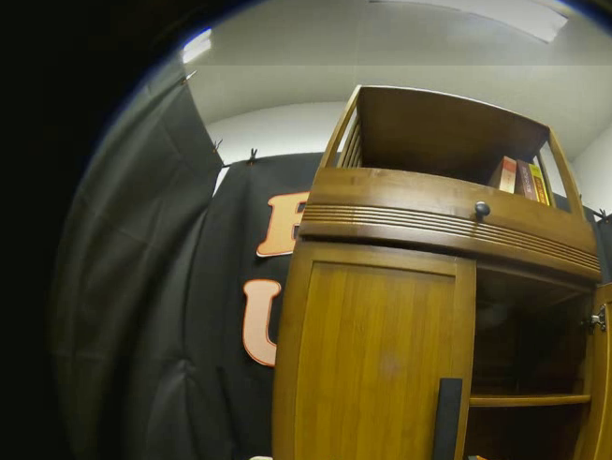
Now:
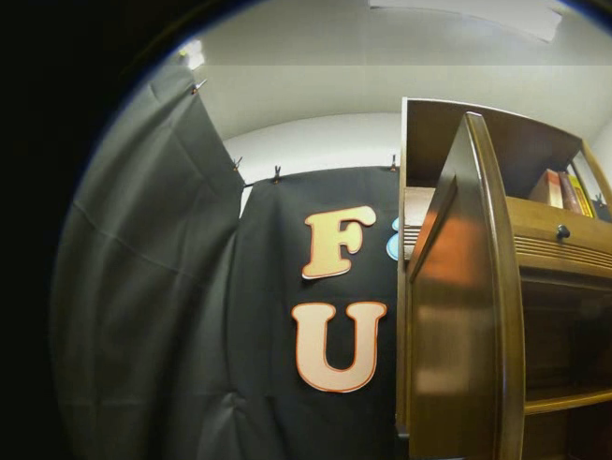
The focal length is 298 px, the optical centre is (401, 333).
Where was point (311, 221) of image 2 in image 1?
[273, 202]
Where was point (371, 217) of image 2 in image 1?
hidden
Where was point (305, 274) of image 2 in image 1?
[259, 251]
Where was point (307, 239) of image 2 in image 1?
[267, 219]
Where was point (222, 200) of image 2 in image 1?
[198, 180]
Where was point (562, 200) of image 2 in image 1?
[515, 186]
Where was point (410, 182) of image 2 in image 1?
[363, 164]
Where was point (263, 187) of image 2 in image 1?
[238, 168]
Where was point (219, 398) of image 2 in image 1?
[173, 364]
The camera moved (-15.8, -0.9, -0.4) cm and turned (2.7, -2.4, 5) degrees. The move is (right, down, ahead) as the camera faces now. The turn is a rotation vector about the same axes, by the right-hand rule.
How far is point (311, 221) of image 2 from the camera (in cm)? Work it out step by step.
Match in image 1: (273, 202)
Lens distortion: too large to triangulate
Estimated depth ~ 106.9 cm
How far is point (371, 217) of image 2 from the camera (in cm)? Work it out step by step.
Match in image 1: hidden, so can't triangulate
Estimated depth ~ 105.0 cm
